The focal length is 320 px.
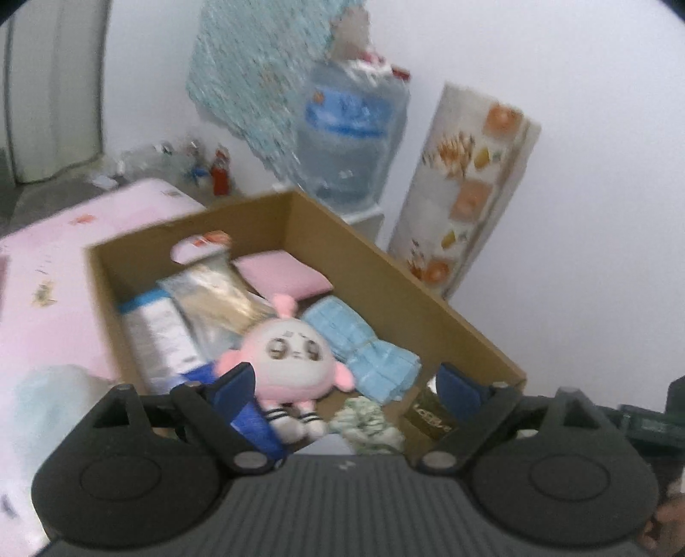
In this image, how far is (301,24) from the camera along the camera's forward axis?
2.813 ft

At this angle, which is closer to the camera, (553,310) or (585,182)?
(585,182)

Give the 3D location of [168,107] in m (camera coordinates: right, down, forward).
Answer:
(-1.109, -1.144, 1.526)

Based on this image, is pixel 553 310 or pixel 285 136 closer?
pixel 553 310

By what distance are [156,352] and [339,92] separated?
64.2cm

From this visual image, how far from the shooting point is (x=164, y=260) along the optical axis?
0.34 meters

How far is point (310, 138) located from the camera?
72.7cm

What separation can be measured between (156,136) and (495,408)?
2.23 meters

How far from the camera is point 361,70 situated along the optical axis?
23.12 inches

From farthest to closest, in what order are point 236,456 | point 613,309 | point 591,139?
point 613,309, point 591,139, point 236,456

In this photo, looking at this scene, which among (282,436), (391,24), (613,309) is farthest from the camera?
(391,24)

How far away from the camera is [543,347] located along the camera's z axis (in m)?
0.72

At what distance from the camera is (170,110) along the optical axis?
1.55m

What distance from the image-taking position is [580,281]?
0.60 m

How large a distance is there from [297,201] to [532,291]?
61.1 centimetres

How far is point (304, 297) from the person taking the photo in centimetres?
38.4

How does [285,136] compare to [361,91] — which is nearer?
[361,91]

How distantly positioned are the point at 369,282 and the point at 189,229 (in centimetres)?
22.5

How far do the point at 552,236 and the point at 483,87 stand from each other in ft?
1.27

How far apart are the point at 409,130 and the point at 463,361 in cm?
69.2

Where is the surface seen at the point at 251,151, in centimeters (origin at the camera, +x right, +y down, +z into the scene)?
(-45.5, -66.5, 137.3)

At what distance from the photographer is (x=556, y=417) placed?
0.07 m

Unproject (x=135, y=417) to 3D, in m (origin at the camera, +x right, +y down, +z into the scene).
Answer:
(-0.057, 0.034, 0.067)
